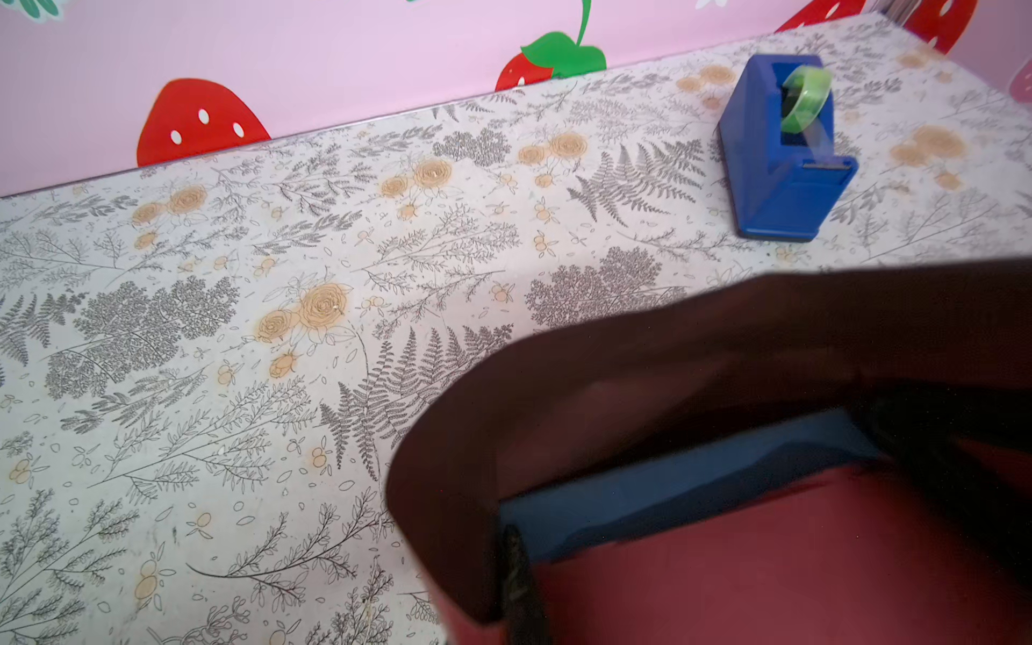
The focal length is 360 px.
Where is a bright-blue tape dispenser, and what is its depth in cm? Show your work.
Pixel: (783, 151)
Edge pixels: (770, 55), (804, 241)
Size in the image = √((804 − 770)² + (241 − 55)²) = 189 px
Actual size ≈ 16.1 cm
Depth = focal length × actual size / size in the image = 360 × 16.1 / 189 = 30.7 cm
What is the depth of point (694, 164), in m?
0.365
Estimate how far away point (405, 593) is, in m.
0.215
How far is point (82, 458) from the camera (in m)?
0.263
